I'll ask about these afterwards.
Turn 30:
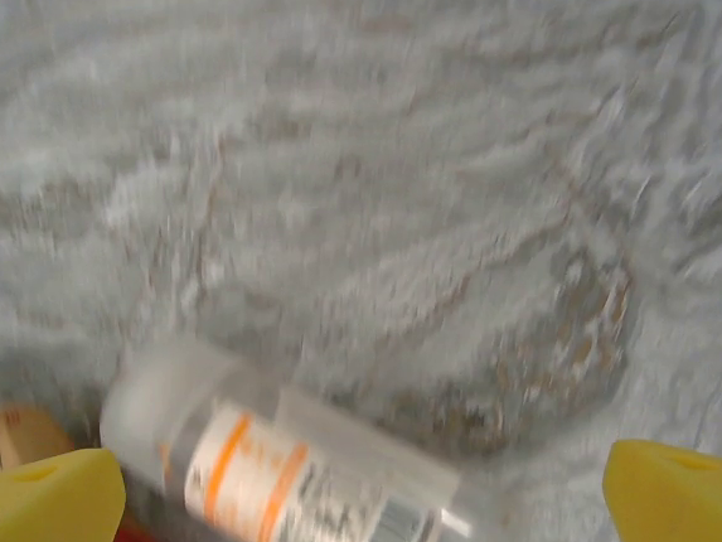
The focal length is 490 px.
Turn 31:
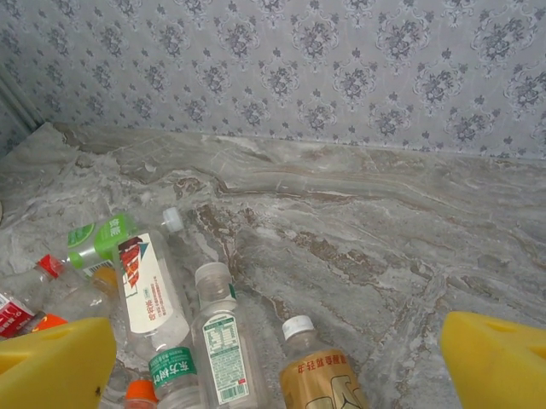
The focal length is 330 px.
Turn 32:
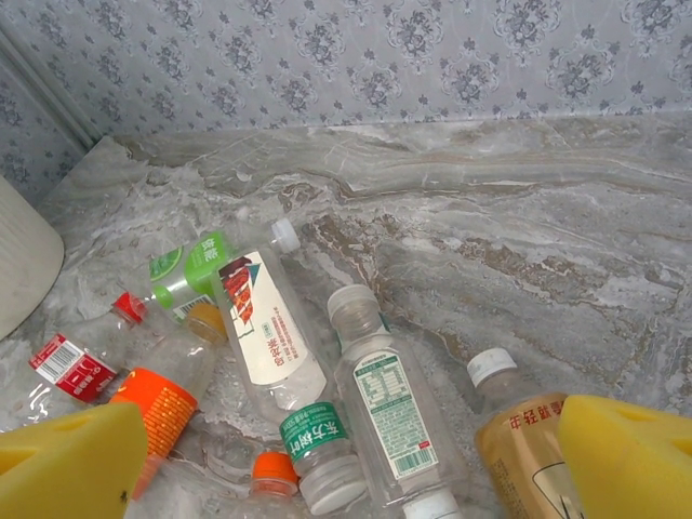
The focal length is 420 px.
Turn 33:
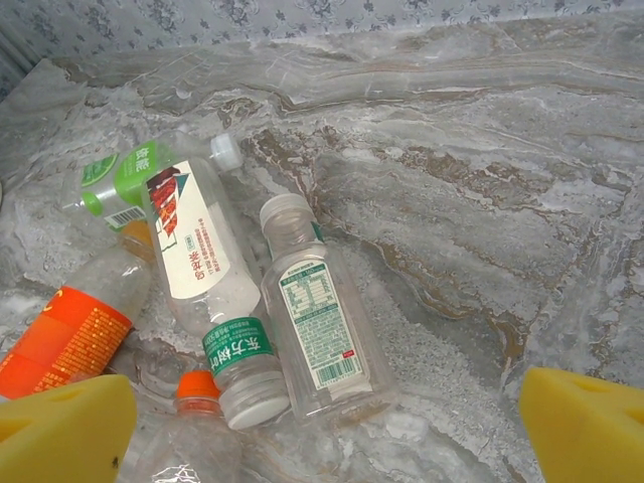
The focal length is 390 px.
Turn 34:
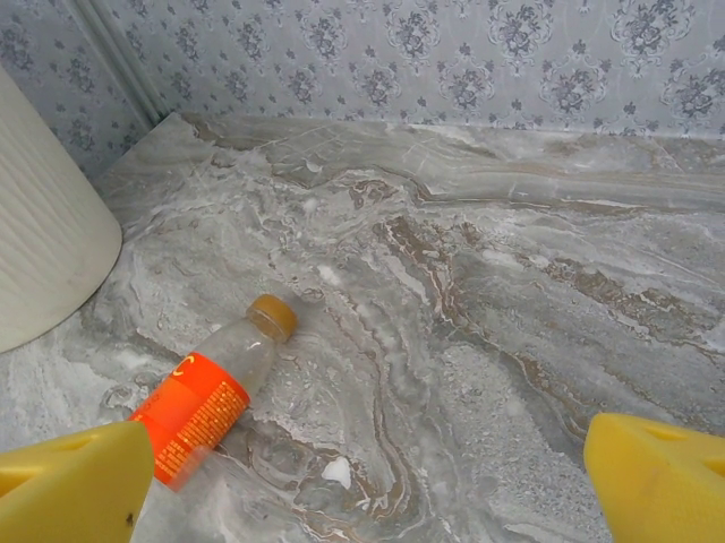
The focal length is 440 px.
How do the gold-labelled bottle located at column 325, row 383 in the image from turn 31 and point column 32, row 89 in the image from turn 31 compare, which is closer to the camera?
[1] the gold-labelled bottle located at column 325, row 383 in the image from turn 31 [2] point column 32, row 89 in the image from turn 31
1

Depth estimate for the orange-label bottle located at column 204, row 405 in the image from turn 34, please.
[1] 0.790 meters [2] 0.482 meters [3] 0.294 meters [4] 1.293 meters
3

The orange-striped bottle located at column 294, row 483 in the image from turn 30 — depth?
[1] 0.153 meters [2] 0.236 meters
1

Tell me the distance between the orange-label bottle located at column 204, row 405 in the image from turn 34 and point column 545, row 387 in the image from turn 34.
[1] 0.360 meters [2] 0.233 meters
2

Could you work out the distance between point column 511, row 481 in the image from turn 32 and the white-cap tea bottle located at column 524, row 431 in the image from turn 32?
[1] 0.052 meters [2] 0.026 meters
2

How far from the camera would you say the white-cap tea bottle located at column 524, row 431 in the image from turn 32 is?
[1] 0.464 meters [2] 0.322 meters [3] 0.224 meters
3

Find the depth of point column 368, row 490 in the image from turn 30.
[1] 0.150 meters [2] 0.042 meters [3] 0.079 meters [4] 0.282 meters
1

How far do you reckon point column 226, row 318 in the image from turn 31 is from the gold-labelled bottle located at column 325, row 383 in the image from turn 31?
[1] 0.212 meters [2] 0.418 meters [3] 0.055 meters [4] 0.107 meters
4

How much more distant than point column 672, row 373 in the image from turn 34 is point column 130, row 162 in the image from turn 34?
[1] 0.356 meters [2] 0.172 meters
1

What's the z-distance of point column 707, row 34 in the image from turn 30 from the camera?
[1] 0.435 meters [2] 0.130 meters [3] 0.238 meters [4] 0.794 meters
3

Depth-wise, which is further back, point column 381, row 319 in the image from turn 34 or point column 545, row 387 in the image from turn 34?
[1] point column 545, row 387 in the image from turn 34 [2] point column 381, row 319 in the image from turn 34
2

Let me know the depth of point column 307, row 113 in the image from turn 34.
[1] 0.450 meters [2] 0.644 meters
2

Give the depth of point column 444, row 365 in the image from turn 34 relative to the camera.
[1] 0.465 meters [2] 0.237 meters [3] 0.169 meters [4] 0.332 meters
4

